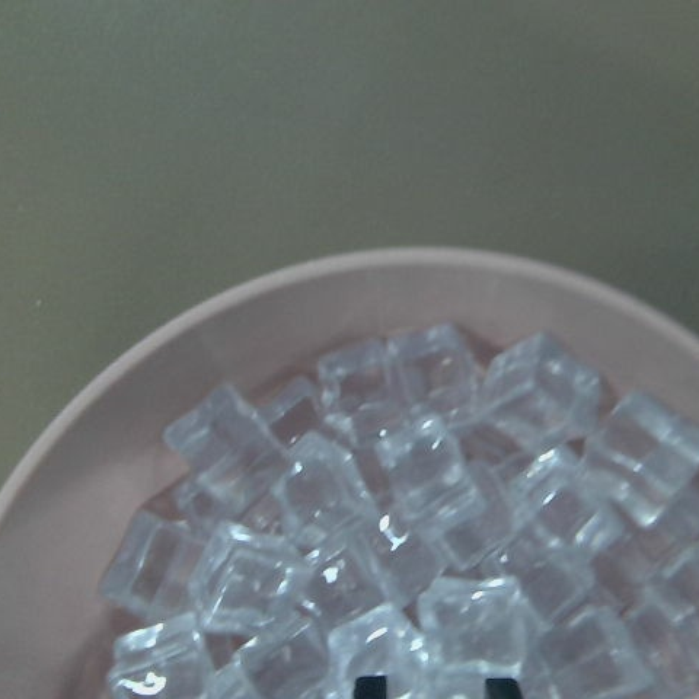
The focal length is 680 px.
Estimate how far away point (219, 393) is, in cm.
17.9
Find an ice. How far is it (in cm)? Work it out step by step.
Pixel: (645, 452)
Edge pixels: (610, 495), (674, 414)
Apparent size = sqrt((674 - 610)^2 + (495 - 414)^2) = 103 px
True size ≈ 2.7 cm
Depth = focal length * true size / apparent size = 680 * 2.7 / 103 = 17.8 cm
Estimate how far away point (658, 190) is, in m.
0.262
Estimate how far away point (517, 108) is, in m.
0.265
